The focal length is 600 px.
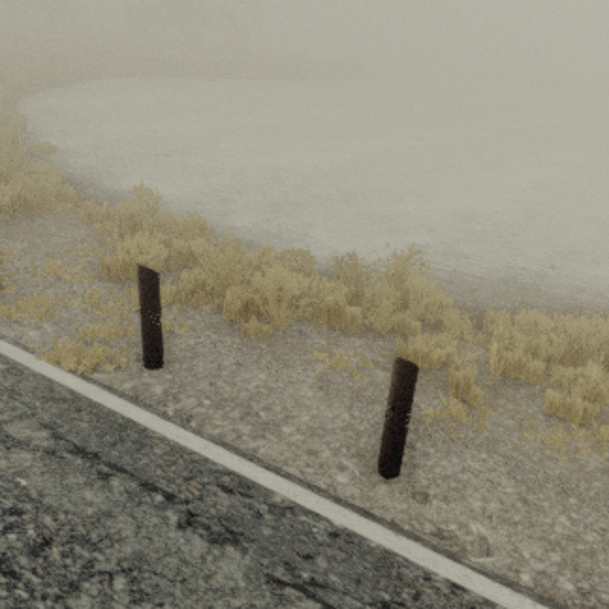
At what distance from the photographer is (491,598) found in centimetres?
340

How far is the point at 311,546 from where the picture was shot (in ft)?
12.1

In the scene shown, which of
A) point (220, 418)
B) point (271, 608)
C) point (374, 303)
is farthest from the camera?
point (374, 303)

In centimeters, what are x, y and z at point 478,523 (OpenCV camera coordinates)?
(127, 160, 417)

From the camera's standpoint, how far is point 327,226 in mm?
11579

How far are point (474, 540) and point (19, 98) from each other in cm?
2275

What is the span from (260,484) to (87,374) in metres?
2.20

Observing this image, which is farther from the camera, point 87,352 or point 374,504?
point 87,352

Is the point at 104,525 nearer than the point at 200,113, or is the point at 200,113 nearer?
the point at 104,525

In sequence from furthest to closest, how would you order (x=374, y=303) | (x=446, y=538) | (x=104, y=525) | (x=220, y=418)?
(x=374, y=303) > (x=220, y=418) > (x=446, y=538) > (x=104, y=525)

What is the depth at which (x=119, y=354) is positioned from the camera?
5925mm

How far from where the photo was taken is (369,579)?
3.47 metres

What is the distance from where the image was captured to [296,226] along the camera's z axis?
11408 mm

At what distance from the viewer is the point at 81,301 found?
7.17m

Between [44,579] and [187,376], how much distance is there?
104 inches

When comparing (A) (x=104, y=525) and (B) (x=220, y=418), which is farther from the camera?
(B) (x=220, y=418)

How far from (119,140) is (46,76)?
10.3 metres

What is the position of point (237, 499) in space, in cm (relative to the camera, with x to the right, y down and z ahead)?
(-45, 134, 406)

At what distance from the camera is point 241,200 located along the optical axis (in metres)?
12.8

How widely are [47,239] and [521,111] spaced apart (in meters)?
33.8
